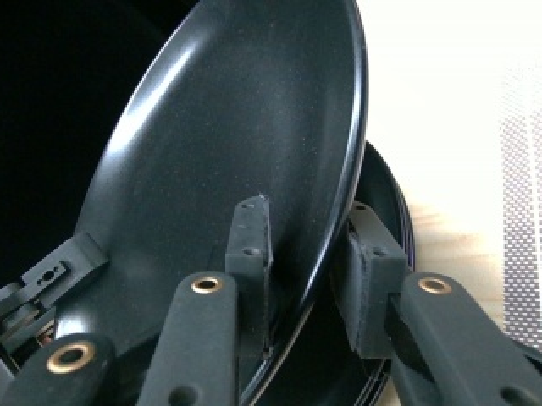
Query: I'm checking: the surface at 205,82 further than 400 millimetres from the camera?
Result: No
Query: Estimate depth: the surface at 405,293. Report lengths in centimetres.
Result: In this image, the depth of the surface at 405,293 is roughly 6.8 centimetres.
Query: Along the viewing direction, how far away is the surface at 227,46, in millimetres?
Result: The surface at 227,46 lies at roughly 202 millimetres from the camera.
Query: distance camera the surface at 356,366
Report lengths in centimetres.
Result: Relative to the camera, the surface at 356,366 sits at a depth of 14.7 centimetres.
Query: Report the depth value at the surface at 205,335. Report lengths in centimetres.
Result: The surface at 205,335 appears at a camera distance of 5.7 centimetres.
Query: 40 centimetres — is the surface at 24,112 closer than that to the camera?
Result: No
